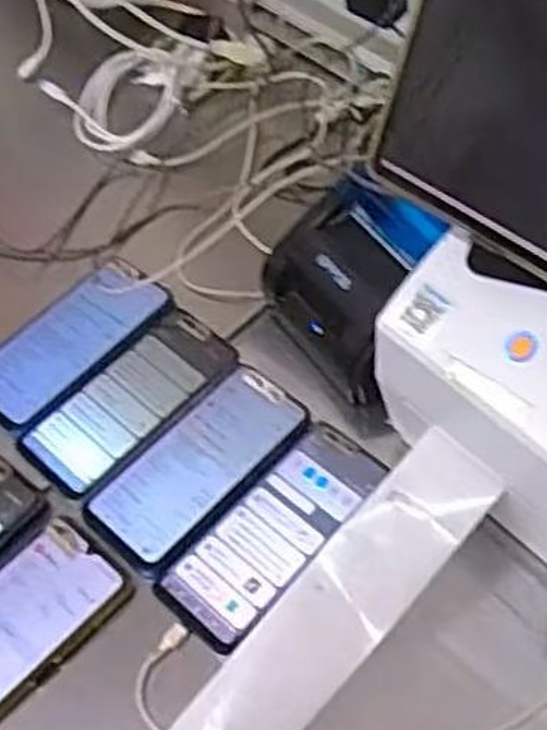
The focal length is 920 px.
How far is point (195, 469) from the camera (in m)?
0.653
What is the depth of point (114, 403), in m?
0.683
